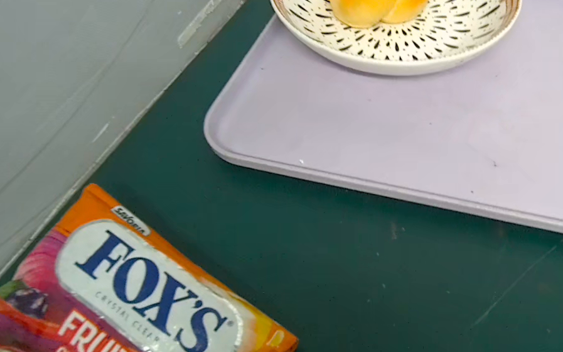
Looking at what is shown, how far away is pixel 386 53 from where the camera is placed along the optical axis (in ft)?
1.041

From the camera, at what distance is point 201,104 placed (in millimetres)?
330

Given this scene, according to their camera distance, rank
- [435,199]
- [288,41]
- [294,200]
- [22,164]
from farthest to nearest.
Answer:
[288,41] → [22,164] → [294,200] → [435,199]

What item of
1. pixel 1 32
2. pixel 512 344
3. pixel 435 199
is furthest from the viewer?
pixel 1 32

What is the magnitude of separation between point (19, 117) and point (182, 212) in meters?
0.126

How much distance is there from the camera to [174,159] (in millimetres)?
299

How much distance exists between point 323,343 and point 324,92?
17.0 cm

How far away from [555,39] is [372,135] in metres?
0.190

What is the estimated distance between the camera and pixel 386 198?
25.0 cm

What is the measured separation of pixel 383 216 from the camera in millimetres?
243

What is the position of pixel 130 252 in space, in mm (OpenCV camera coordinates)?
(-67, 34, 229)

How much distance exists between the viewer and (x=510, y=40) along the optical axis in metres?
0.318

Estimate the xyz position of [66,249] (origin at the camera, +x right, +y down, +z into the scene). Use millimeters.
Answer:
(-97, 33, 237)

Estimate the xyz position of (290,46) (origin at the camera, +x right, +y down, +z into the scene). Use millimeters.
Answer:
(10, -99, 351)

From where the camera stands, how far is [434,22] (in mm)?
334

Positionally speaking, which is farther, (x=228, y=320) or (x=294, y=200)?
(x=294, y=200)

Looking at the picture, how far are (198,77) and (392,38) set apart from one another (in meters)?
0.154

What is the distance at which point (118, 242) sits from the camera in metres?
0.233

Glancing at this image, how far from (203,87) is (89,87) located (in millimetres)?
83

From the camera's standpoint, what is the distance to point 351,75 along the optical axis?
319 mm

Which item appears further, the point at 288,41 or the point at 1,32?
the point at 288,41

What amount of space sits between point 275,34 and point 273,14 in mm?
45

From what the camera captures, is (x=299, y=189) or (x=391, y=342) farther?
(x=299, y=189)
